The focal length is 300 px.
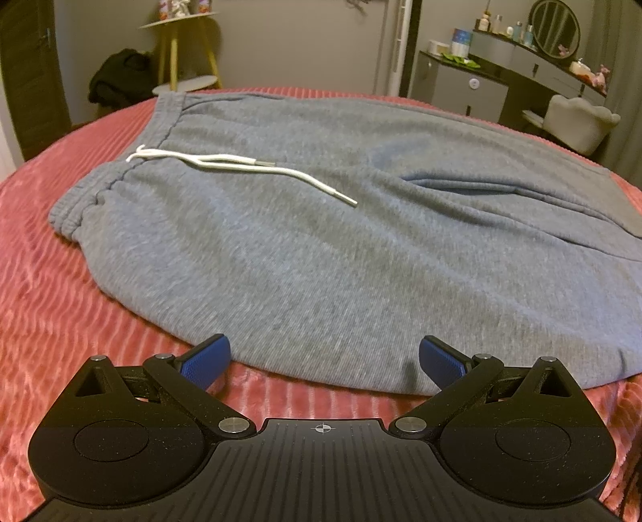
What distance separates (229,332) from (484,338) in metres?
0.177

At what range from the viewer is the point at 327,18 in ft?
4.220

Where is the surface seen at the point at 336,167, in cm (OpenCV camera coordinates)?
(1.8, -10.2, 29.2)

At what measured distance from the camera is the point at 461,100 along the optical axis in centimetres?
119.7

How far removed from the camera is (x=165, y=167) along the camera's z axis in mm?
285

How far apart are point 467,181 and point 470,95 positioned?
1268 mm

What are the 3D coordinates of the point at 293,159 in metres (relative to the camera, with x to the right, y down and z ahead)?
(-0.028, -0.115, 0.305)

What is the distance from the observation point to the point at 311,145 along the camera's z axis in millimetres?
327

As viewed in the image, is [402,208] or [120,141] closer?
[402,208]

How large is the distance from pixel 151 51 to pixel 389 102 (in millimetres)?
1780

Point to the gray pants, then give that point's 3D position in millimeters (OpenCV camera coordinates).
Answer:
(321, 240), at (2, -23, 246)

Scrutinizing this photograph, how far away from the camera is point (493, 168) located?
13.39 inches

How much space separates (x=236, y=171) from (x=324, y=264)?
147mm

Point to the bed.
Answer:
(60, 321)

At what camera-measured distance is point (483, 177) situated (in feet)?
1.041

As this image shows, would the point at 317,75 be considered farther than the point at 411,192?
Yes

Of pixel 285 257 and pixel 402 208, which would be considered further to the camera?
pixel 402 208

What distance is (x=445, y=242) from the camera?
0.253m

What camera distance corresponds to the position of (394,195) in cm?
27.6
